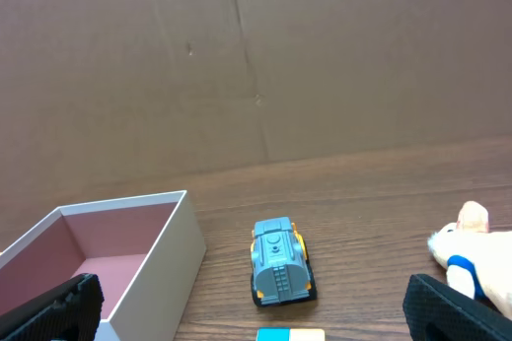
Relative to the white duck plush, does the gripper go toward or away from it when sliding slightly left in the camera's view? Away from
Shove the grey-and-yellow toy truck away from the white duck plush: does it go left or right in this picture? Left
